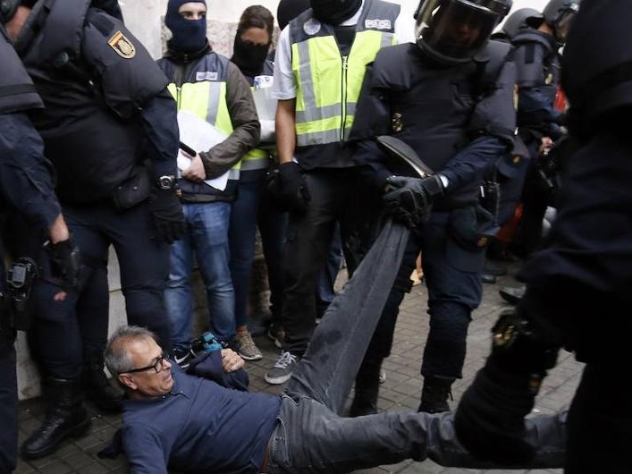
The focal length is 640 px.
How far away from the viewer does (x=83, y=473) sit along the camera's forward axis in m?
2.84

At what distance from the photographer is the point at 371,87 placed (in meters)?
3.13

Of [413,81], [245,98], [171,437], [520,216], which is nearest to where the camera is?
[171,437]

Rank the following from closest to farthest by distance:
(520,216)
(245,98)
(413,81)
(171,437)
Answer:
(171,437) < (413,81) < (245,98) < (520,216)

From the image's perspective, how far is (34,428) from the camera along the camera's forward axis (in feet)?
10.5

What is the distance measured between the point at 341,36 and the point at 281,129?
628 mm

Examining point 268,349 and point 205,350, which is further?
point 268,349

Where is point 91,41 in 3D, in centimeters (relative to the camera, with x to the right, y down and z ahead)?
(-100, -87, 277)

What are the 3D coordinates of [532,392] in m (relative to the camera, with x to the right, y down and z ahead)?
(0.38, 0.27, 1.17)

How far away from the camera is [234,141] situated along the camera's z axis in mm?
3757

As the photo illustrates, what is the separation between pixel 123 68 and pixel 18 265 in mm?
1060

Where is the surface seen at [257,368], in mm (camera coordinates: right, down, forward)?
(-378, 836, 4028)

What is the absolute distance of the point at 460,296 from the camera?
10.2 feet

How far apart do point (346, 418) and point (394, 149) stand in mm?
1200

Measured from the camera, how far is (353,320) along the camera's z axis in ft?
9.16

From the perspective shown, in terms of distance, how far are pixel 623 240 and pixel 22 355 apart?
333cm

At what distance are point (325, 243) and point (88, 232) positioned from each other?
4.42ft

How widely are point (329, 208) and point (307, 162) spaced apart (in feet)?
0.96

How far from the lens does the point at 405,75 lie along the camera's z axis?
3.07 metres

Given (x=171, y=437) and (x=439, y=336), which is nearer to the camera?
(x=171, y=437)

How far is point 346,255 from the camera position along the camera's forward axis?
12.2 ft

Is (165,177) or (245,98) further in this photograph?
(245,98)

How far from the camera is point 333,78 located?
355 centimetres
